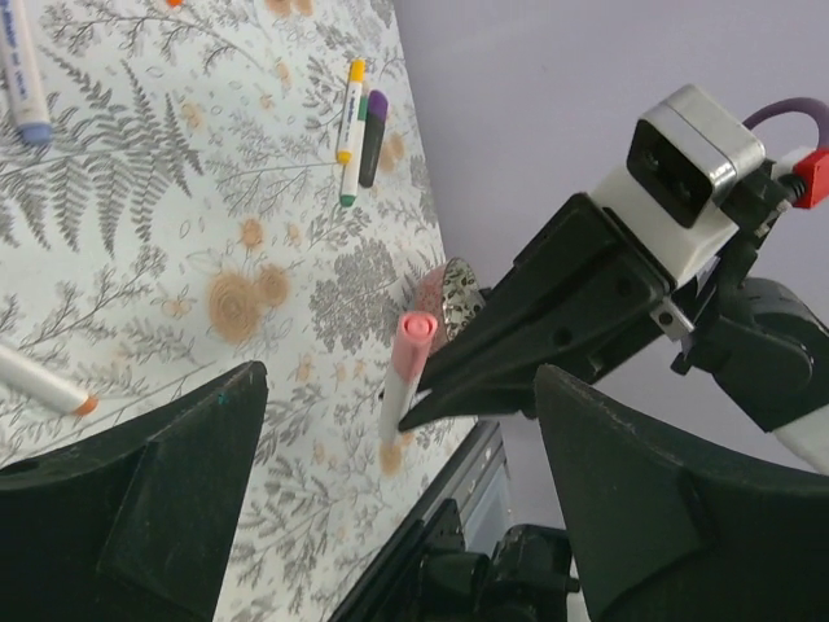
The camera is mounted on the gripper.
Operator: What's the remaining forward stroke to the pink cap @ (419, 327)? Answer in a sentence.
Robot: Counting only the direction the gripper points, the pink cap @ (419, 327) is ahead of the jaw tips by 1.8 centimeters.
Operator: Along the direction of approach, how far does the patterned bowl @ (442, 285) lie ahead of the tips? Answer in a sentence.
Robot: Measured along the approach axis, the fingertips are short of the patterned bowl @ (442, 285) by 25.0 centimeters.
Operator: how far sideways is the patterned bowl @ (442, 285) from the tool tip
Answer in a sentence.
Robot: The left-right offset of the patterned bowl @ (442, 285) with respect to the end effector is 3.6 centimeters right.
